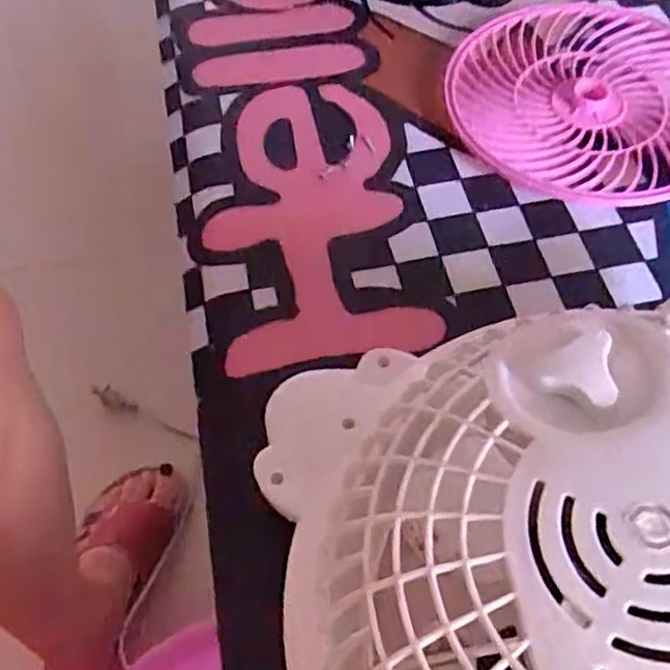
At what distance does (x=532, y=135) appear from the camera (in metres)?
0.449

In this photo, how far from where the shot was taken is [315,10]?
0.536 m

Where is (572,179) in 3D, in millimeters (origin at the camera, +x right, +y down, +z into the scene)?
(143, -94, 430)

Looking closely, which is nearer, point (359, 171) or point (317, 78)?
point (359, 171)

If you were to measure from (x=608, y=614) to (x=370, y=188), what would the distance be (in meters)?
0.310

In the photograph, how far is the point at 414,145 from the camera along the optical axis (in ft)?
1.502

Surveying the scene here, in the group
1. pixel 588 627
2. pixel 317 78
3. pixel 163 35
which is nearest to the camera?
pixel 588 627

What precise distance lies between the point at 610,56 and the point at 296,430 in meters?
0.345

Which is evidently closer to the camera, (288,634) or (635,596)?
(635,596)

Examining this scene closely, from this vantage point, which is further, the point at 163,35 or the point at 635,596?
the point at 163,35

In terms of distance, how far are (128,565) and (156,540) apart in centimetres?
4.2

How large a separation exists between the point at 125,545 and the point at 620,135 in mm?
583

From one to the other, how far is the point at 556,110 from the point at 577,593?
14.15 inches

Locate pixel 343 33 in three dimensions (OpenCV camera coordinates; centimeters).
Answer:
(0.6, -22.0, 52.3)

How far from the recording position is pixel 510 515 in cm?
19.2

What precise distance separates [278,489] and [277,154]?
22.1 centimetres

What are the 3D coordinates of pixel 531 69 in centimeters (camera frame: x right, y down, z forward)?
(13.3, -17.9, 48.0)

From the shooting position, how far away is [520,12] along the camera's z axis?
1.652ft

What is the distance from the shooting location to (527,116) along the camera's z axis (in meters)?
0.457

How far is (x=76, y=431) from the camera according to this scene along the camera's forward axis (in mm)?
838

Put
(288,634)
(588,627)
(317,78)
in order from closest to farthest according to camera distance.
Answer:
1. (588,627)
2. (288,634)
3. (317,78)

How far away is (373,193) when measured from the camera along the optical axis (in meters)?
0.435

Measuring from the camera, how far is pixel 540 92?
18.50 inches
